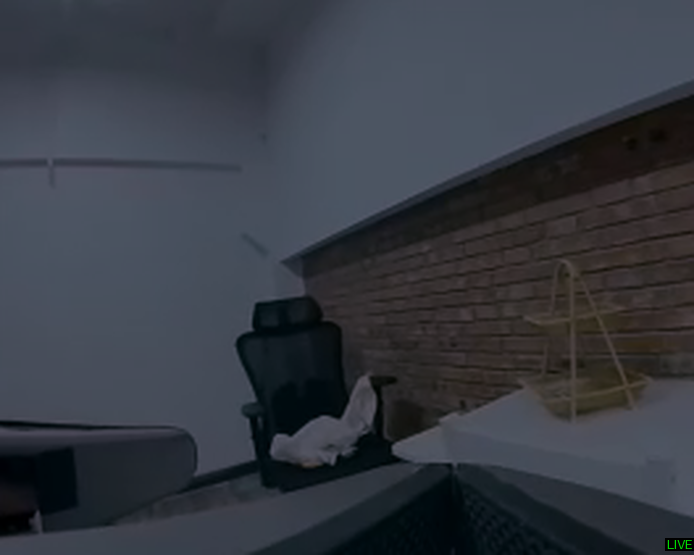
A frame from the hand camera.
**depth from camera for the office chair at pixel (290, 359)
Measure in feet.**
6.4 feet

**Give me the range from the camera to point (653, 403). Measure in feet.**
2.1 feet

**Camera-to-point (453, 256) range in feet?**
4.7 feet

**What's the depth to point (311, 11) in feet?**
7.2 feet

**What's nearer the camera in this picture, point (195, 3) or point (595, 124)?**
point (595, 124)

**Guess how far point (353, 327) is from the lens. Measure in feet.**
7.3 feet

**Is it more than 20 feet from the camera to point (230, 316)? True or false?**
false

